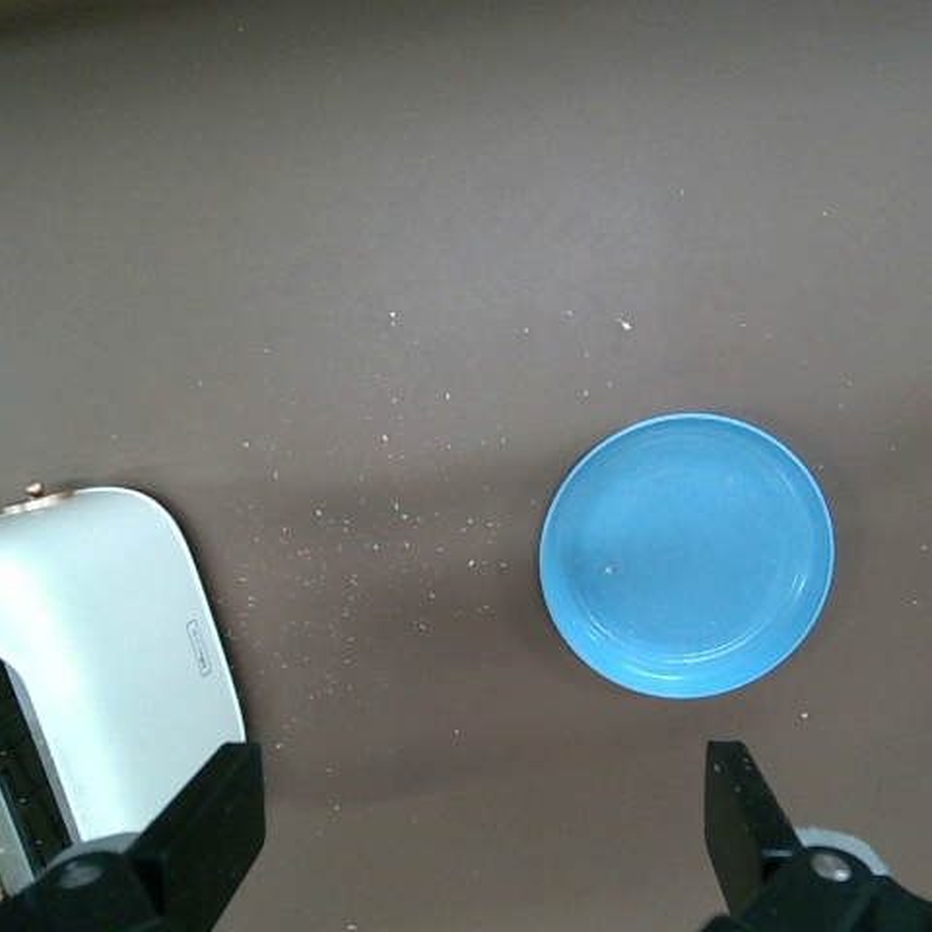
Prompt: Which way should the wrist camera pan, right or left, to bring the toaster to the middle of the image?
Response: left

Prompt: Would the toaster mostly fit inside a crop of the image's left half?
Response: yes

